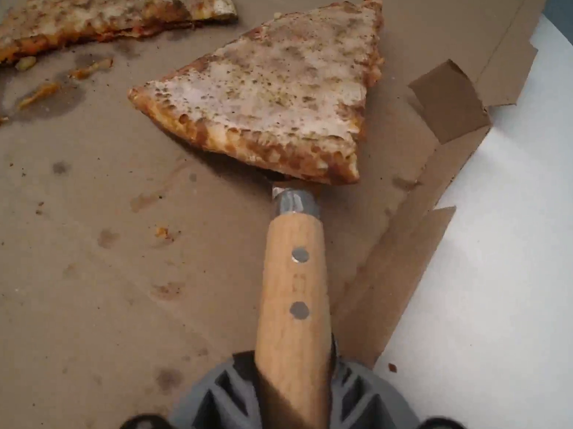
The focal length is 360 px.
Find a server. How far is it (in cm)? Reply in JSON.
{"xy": [292, 291], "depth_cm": 10.6}
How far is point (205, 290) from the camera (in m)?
0.17
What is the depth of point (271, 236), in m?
0.12
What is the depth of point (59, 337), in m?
0.15
